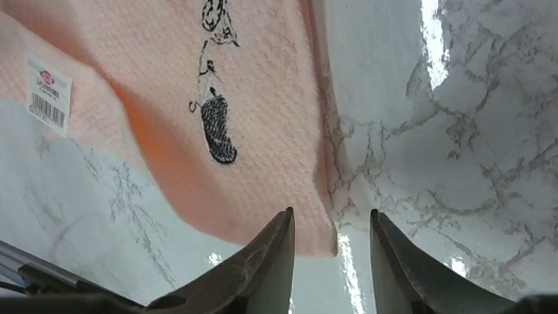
What is the distance between the camera and the small label?
[A] 9 in [B] 22 in [C] 14 in [D] 6 in
A

Should the TCP slide left or right to align with the pink towel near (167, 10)?
[A] left [B] right
A

What's the z-distance of the pink towel from the camera?
[A] 7 in [B] 4 in
A

Figure out whether the small label lies left or right of the hand.
[A] right [B] left
B

